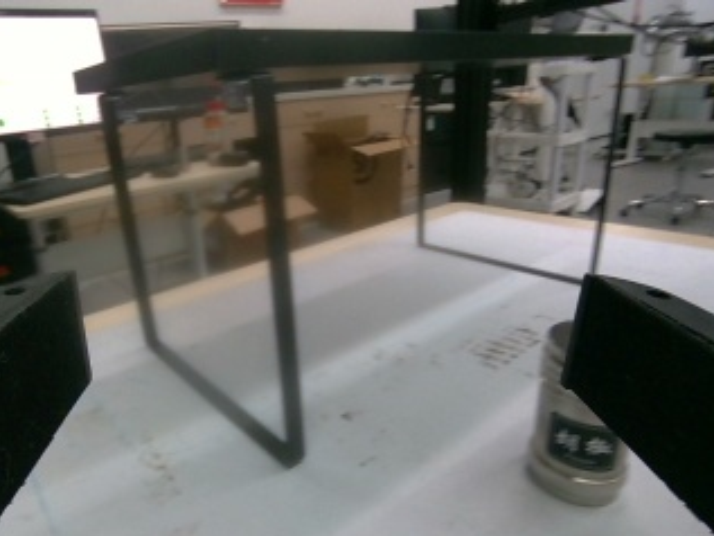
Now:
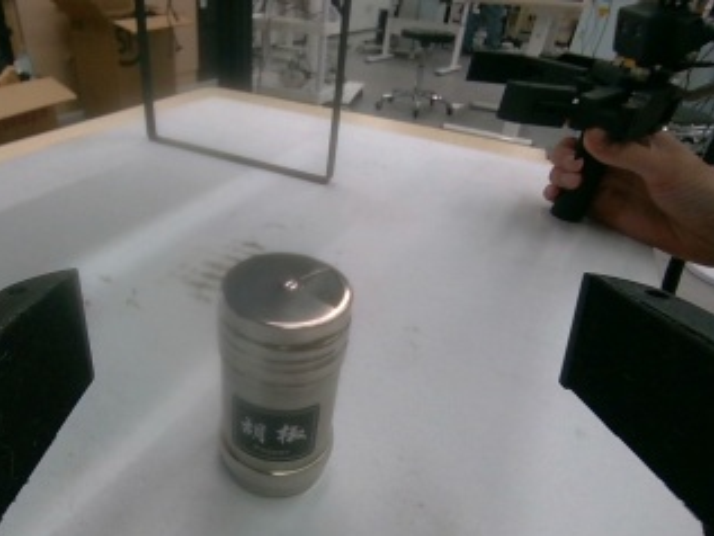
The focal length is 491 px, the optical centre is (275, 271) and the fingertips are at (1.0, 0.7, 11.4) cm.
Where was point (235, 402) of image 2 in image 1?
[552, 418]
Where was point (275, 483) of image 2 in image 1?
[580, 490]
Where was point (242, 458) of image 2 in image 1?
[552, 464]
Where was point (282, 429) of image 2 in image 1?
[591, 441]
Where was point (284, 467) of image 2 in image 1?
[589, 476]
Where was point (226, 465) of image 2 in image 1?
[534, 474]
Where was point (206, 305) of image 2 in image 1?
[493, 369]
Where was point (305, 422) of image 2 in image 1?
[612, 439]
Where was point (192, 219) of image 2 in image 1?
[468, 308]
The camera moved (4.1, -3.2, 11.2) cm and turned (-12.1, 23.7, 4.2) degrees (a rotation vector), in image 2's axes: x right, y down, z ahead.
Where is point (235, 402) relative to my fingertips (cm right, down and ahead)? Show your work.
In image 1: (552, 418)
Lens distortion: small
With the camera's turn undone = (552, 418) rotated by (12.1, -23.7, -4.2) degrees = (324, 287)
Shift in y = 287 - 402 = -115 px
Pixels from centre = 287 - 271 = 16 px
Depth = (focal length * move down - pixels from centre * move ahead) / shift = (491 * (-3.2) - 16 * 11.2) / (-115) = (-1571.2 - 179.2) / (-115) = -1750.4 / (-115) = 15.2 cm
Right of the camera = (x - centre x) * depth / focal length = (235 - 275) * 15.2 / 491 = -1.2 cm
Down from the camera = (y - centre y) * depth / focal length = (402 - 271) * 15.2 / 491 = 4.1 cm
Offset = (right, down, depth) - fingertips = (-1.2, 4.1, 15.2) - (1.0, 0.7, 11.4) = (-2.2, 3.4, 3.8) cm
Would closing now pinch that exact spot? no
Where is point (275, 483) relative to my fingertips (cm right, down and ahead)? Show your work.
In image 1: (580, 490)
Lens distortion: small
With the camera's turn undone = (580, 490) rotated by (12.1, -23.7, -4.2) degrees = (344, 341)
Shift in y = 341 - 483 = -142 px
Pixels from centre = 341 - 271 = 70 px
Depth = (focal length * move down - pixels from centre * move ahead) / shift = (491 * (-3.2) - 70 * 11.2) / (-142) = (-1571.2 - 784) / (-142) = -2355.2 / (-142) = 16.6 cm
Right of the camera = (x - centre x) * depth / focal length = (275 - 275) * 16.6 / 491 = 0.0 cm
Down from the camera = (y - centre y) * depth / focal length = (483 - 271) * 16.6 / 491 = 7.2 cm
Offset = (right, down, depth) - fingertips = (0.0, 7.2, 16.6) - (1.0, 0.7, 11.4) = (-1.0, 6.5, 5.2) cm
Would closing now pinch that exact spot? no
